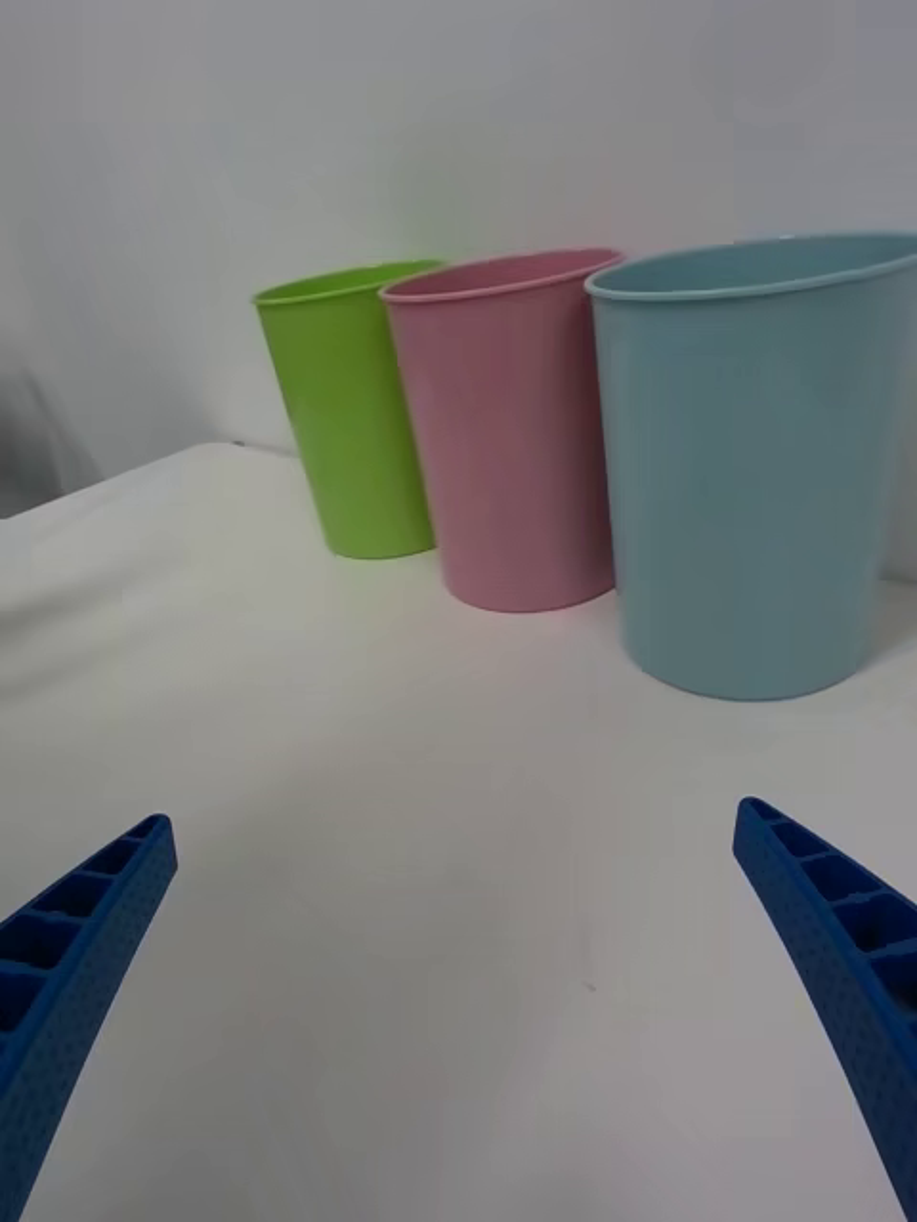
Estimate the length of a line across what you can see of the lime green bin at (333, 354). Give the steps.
Actual span ≈ 26.5 cm
Opposite edges: (346, 269), (372, 558)
Apparent span = √((372 - 346)² + (558 - 269)²) = 290 px
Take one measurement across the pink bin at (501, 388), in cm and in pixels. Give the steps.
Actual span ≈ 26.6 cm
Opposite edges: (498, 258), (556, 606)
Apparent span = √((556 - 498)² + (606 - 258)²) = 353 px
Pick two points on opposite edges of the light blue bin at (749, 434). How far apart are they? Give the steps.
Actual span ≈ 26.2 cm
Opposite edges: (749, 244), (795, 694)
Apparent span = √((795 - 749)² + (694 - 244)²) = 452 px
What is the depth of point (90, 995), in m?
0.106
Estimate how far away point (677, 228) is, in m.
0.504
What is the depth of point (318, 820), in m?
0.399
